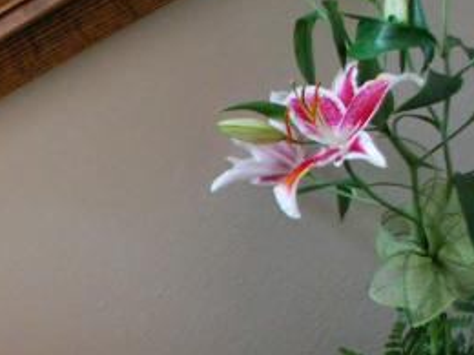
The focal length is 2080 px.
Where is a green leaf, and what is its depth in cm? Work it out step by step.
Position in the image: (389, 39)
Edges: (352, 44), (431, 35)
Span in the image = √((431 - 352)² + (44 - 35)²) = 80 px
True span ≈ 7.3 cm
Depth = focal length · true span / span in the image = 2080 · 7.3 / 80 = 189.8 cm
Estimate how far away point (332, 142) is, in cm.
192.6
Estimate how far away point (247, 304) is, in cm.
231.4
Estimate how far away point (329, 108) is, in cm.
191.3
